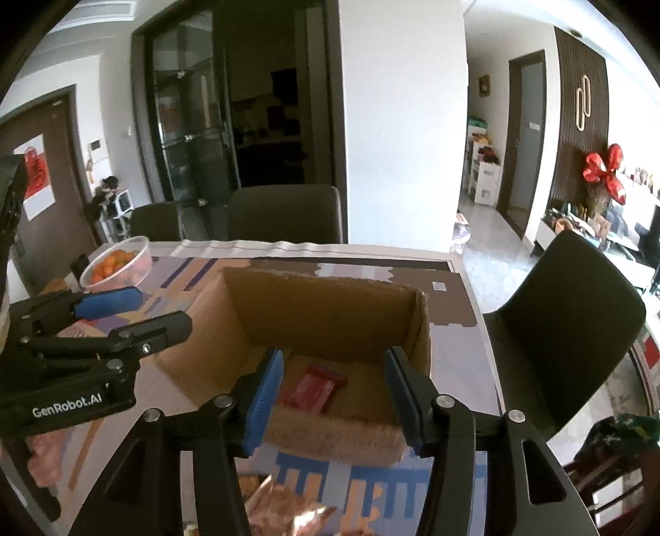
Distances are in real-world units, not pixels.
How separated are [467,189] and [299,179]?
2.935 m

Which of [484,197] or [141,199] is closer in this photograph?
[141,199]

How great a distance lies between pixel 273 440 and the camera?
0.764ft

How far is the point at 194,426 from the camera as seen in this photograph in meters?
0.061

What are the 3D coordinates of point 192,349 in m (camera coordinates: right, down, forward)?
(-0.153, 0.071, 0.237)

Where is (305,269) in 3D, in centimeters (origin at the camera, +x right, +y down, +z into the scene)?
(-6.3, -3.3, 55.7)

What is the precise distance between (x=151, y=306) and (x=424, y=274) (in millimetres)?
618

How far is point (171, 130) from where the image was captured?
4.340 ft

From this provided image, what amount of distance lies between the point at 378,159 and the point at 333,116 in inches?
12.46

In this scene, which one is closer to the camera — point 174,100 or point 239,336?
point 239,336

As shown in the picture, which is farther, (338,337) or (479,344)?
(479,344)

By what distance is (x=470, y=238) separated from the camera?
7.163ft

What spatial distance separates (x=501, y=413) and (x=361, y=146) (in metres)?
1.231

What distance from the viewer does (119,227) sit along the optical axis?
1581mm

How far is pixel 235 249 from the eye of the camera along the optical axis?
2.127ft

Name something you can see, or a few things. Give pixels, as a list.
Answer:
- copper foil packet [285, 511]

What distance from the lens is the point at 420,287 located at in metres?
0.487

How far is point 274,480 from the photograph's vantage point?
219 millimetres
